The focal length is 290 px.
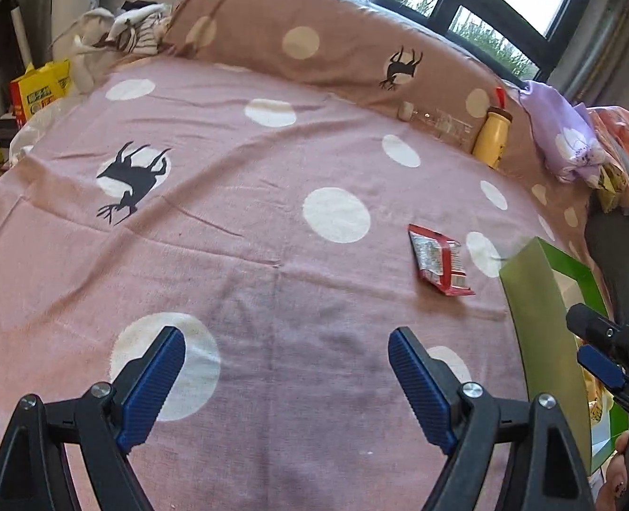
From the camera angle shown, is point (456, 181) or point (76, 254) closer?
point (76, 254)

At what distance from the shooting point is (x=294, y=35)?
1.385 feet

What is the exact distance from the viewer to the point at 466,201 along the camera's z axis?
0.380 metres

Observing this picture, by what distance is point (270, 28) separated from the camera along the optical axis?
40.9 centimetres

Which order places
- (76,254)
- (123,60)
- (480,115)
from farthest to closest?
(480,115), (123,60), (76,254)

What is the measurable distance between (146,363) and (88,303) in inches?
4.35

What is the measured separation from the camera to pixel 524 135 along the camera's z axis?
1.687 ft

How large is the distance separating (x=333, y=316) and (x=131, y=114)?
1.013ft

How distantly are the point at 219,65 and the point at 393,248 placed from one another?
1.363ft

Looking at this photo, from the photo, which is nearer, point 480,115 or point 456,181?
point 456,181

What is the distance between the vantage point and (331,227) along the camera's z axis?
0.260m

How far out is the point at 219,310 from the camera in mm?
180

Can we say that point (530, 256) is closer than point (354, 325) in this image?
No

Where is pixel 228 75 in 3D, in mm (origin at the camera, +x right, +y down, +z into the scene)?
(-130, -284, 378)

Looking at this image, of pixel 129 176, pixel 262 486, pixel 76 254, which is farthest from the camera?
pixel 129 176

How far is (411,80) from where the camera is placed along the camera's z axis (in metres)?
0.481

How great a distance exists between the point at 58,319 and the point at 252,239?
0.157m

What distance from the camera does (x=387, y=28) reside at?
0.423m

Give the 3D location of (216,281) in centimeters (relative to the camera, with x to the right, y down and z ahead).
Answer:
(-6.7, 1.8, 19.1)

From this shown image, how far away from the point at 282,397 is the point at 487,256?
0.980ft

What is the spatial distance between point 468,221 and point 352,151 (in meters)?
0.181

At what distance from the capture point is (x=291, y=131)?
322 mm

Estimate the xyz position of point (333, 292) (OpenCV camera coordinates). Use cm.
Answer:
(1.4, 2.8, 21.9)
